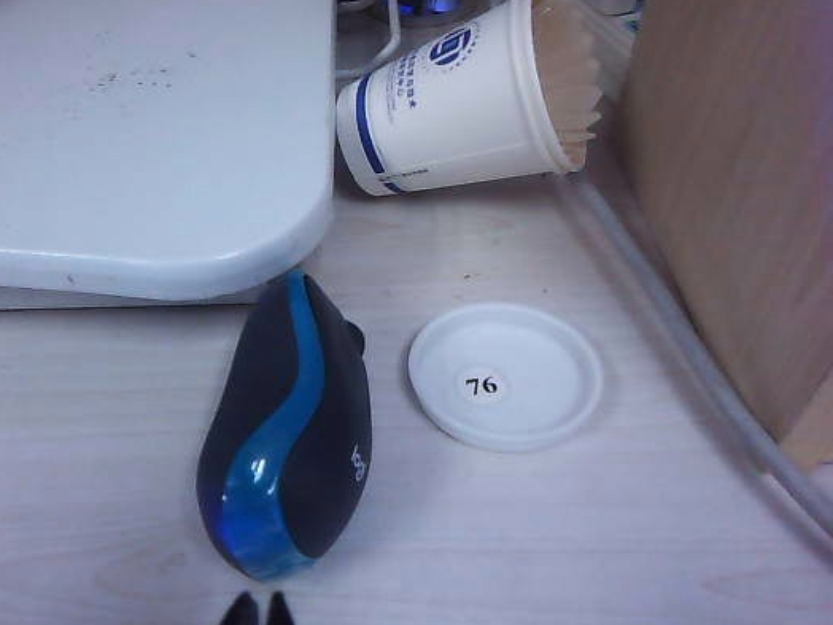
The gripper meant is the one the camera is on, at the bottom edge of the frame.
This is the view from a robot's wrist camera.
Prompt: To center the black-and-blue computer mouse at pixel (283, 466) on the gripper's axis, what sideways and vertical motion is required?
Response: left 0.6 centimeters / down 5.3 centimeters

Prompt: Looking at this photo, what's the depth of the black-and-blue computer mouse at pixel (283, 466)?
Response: 19.4 centimeters

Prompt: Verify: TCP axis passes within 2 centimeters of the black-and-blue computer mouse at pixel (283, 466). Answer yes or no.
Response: no

